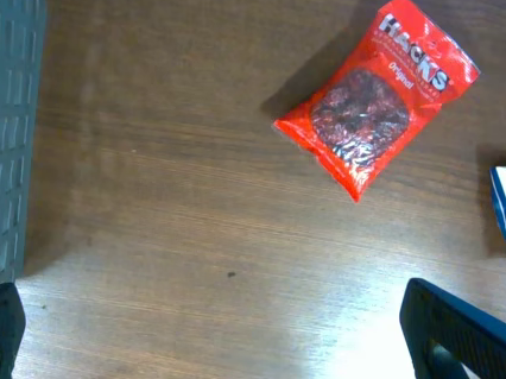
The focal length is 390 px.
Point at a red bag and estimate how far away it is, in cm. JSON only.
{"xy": [408, 70], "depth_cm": 35.0}
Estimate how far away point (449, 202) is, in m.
0.394
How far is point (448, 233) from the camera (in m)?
0.399
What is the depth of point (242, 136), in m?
0.388
